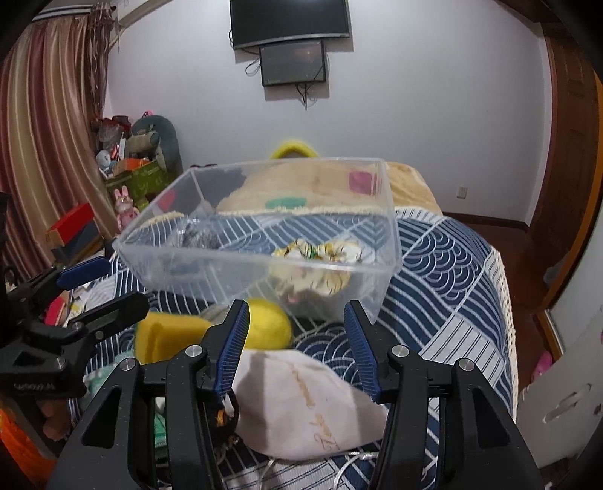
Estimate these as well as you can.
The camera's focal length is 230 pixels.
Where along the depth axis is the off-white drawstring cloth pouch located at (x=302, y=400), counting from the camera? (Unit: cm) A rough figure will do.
The camera is 11 cm from the off-white drawstring cloth pouch located at (x=302, y=400).
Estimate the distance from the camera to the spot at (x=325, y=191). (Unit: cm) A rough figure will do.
It's about 27 cm away.
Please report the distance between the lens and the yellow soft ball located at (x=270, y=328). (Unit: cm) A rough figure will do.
I'd estimate 15 cm.
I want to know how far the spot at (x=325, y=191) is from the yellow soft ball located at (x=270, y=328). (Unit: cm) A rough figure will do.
approx 18 cm
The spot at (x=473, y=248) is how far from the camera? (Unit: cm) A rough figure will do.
It's roughly 20 cm from the lens.
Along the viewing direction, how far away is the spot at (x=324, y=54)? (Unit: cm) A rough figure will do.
About 100 cm.
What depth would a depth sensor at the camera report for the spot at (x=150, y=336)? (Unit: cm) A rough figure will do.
Close to 12 cm.
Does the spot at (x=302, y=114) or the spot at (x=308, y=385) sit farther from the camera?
The spot at (x=302, y=114) is the farther one.
